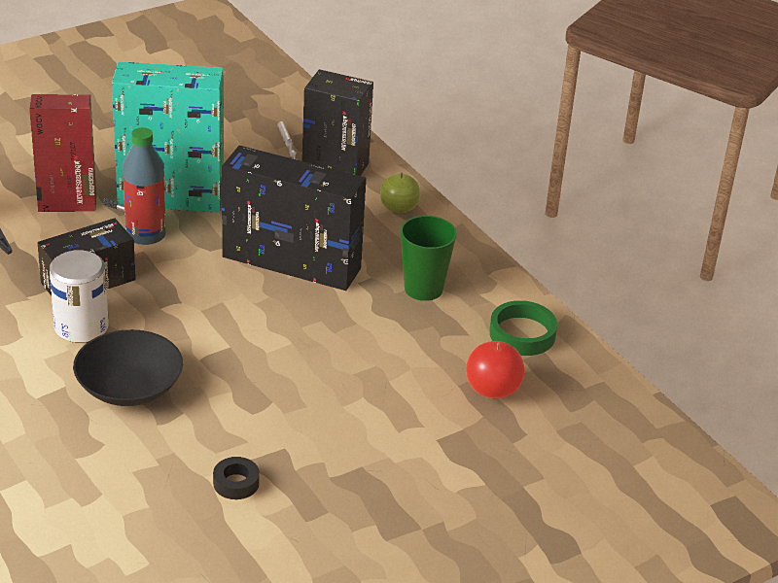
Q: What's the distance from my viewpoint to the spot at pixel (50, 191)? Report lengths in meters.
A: 2.58
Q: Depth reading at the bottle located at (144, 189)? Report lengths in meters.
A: 2.49
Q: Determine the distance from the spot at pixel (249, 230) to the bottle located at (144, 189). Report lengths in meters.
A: 0.16
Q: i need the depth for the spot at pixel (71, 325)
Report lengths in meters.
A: 2.34
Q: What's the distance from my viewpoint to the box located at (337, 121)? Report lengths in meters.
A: 2.65
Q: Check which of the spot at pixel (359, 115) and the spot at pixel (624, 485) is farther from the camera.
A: spot at pixel (359, 115)
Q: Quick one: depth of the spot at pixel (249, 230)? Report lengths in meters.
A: 2.49
